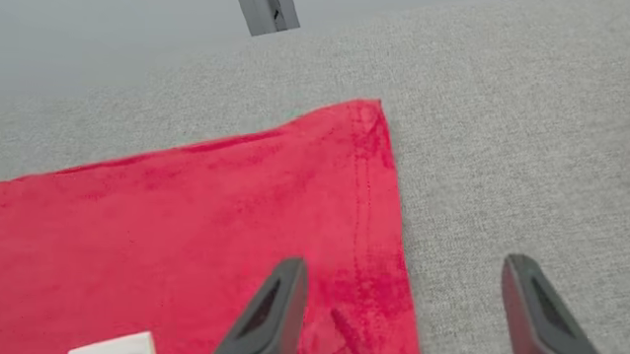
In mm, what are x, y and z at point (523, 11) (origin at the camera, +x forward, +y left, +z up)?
(319, -139, 112)

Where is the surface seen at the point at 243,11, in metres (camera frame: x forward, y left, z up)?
(0.666, 0.088, 0.209)

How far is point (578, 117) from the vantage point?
8.30 inches

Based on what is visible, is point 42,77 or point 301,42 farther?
point 42,77

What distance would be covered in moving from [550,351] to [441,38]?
0.26 metres

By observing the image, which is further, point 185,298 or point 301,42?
point 301,42

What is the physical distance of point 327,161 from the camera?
211mm

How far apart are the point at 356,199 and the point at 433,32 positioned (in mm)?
174

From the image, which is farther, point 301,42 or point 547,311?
point 301,42

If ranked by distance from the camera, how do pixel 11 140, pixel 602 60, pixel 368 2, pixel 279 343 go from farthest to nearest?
pixel 368 2
pixel 11 140
pixel 602 60
pixel 279 343

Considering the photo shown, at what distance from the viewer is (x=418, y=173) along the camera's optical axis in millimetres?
205

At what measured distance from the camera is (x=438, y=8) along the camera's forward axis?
0.35 meters

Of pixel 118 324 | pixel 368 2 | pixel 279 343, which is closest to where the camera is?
pixel 279 343

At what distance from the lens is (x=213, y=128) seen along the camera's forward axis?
0.27 m

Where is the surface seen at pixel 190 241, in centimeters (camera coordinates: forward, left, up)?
(20.2, 4.9, -2.6)

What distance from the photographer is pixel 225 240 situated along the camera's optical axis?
0.646 ft

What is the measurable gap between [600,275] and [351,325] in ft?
0.28

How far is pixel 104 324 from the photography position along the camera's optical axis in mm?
181

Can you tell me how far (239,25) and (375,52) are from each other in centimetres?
40.0

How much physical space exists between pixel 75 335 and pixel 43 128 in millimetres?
185

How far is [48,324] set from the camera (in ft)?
0.61

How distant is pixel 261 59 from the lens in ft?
1.11

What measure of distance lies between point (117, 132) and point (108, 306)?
13.8cm
